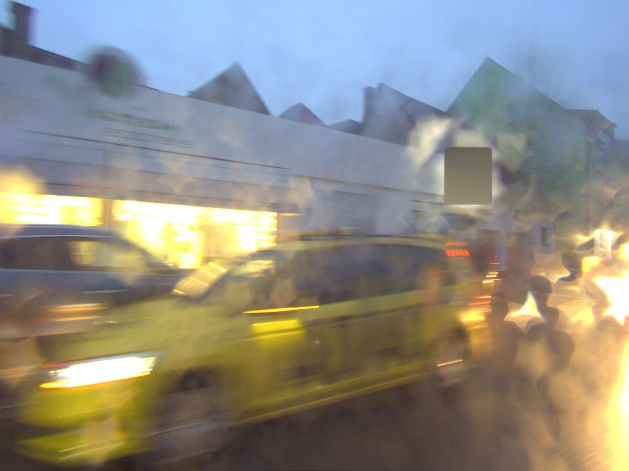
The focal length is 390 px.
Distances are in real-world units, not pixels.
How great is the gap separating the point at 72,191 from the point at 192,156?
9.16 feet

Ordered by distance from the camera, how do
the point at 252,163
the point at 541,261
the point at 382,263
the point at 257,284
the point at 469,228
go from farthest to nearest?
the point at 541,261
the point at 252,163
the point at 469,228
the point at 382,263
the point at 257,284

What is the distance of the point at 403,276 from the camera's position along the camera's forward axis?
4030mm

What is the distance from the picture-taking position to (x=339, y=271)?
12.0 feet

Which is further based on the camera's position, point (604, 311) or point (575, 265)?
point (575, 265)

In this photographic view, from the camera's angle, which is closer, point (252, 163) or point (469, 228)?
point (469, 228)

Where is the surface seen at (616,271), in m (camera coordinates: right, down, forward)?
(6.45, 0.75, 8.39)

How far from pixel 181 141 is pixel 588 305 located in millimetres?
10874

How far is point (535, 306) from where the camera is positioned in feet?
30.4

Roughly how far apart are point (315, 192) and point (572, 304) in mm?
7239

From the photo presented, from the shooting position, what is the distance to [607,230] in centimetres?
2617

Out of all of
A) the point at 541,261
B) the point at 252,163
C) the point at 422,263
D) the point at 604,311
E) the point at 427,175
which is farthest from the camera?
the point at 541,261

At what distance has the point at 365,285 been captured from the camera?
145 inches

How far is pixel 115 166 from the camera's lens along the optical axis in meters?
7.56

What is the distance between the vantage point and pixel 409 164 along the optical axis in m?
13.4

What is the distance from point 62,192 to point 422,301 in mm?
6602

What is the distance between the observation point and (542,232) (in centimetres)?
2207

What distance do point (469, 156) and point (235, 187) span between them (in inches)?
354

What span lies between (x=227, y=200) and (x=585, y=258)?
22.7 metres

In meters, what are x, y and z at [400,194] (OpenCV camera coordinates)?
(2.93, -1.35, 13.23)

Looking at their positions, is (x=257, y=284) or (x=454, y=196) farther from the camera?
(x=454, y=196)

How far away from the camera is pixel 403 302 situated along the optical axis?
3773 millimetres

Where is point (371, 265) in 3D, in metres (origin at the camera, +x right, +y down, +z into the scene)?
(0.55, 0.29, 3.81)
